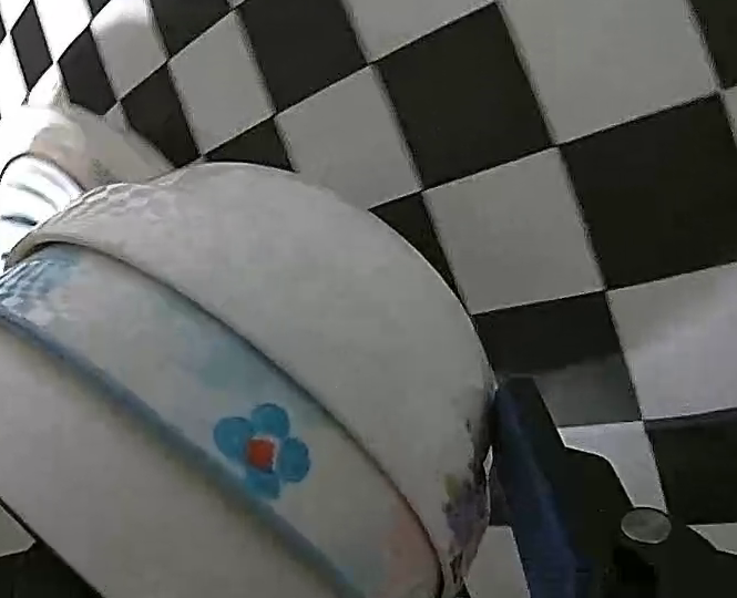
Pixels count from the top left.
**From the camera, how far is the spot at pixel (326, 367) in centimetres? Number only.**
10.0

**Camera-wise, the spot at pixel (663, 298) or the spot at pixel (227, 490), which is closer?**
spot at pixel (227, 490)

**Determine whether the spot at pixel (706, 414) is positioned farther from the camera than the spot at pixel (539, 473).**
Yes

**What's the distance from my viewpoint to the spot at pixel (702, 379) in centimetres? Number only.**
14.6

**What's the depth of the spot at pixel (674, 276) in this frame in centimetres? Number only.**
14.2

**In three-dimensional space, how far apart are the spot at pixel (539, 473) and the spot at pixel (326, 367) in centimetres? Number only.**
3.7

